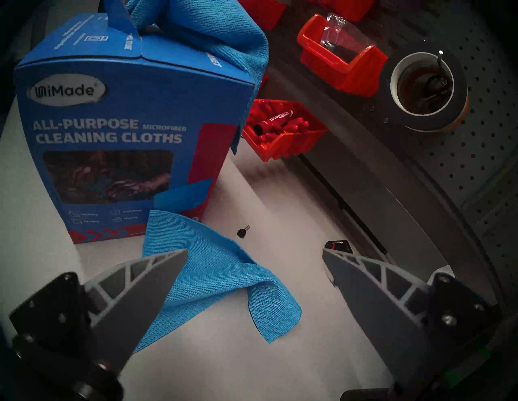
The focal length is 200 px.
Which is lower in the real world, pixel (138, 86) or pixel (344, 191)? pixel (344, 191)
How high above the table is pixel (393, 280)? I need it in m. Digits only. 0.245
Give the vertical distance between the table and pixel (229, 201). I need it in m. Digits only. 0.000
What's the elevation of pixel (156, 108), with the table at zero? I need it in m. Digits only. 0.205
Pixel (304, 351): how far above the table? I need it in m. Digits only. 0.000
